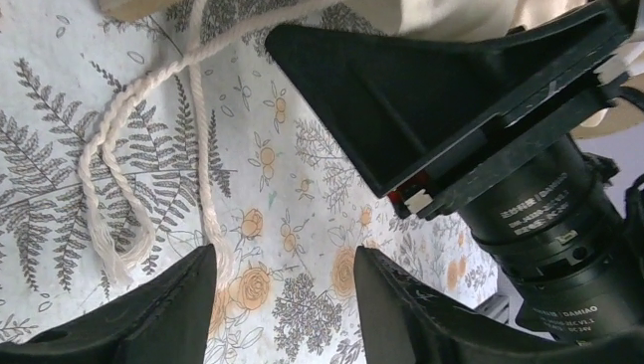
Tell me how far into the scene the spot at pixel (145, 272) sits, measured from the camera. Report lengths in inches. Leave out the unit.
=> 8
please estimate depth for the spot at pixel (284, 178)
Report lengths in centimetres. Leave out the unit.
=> 28
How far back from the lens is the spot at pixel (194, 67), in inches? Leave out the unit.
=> 9
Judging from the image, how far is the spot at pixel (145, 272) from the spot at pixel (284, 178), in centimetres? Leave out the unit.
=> 11
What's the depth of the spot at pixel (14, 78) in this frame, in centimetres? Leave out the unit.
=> 15
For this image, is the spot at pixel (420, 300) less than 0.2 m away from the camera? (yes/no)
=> yes
